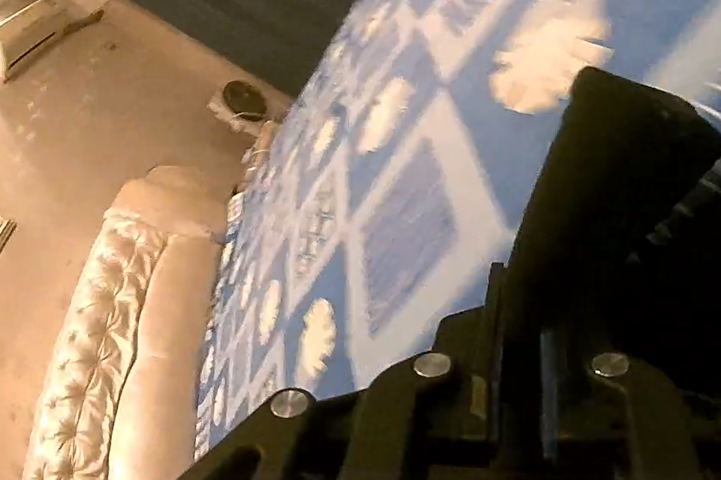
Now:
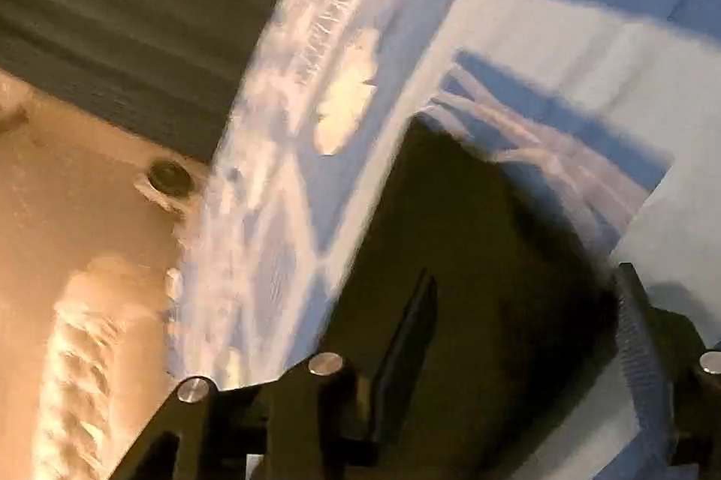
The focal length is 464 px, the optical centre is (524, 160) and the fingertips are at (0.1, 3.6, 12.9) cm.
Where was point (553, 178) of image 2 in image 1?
out of view
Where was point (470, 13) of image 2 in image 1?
out of view
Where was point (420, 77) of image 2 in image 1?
[696, 52]
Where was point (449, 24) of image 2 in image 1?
out of view
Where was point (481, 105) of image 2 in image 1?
out of view
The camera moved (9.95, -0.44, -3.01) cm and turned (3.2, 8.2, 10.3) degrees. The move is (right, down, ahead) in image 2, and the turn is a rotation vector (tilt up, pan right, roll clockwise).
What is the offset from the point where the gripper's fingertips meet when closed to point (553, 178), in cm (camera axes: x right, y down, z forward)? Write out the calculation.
Match in image 1: out of view, so can't triangulate
Estimated depth ≈ 15.7 cm
Right of the camera = (x - centre x) × depth / focal length = (553 - 524) × 15.7 / 464 = 1.0 cm
Down from the camera = (y - centre y) × depth / focal length = (178 - 160) × 15.7 / 464 = 0.6 cm
Offset = (right, down, depth) - fingertips = (1.0, 0.6, 15.7) - (0.1, 3.6, 12.9) = (0.9, -3.0, 2.8) cm
Is that point where the fingertips would close? no
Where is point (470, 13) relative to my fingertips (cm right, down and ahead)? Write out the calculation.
Match in image 1: out of view, so can't triangulate
Estimated depth ≈ 23.2 cm
Right of the camera ≈ -2.8 cm
Down from the camera ≈ -7.7 cm
Offset = (right, down, depth) - fingertips = (-2.8, -7.7, 23.2) - (0.1, 3.6, 12.9) = (-2.9, -11.3, 10.3) cm
Is that point where the fingertips would close? no
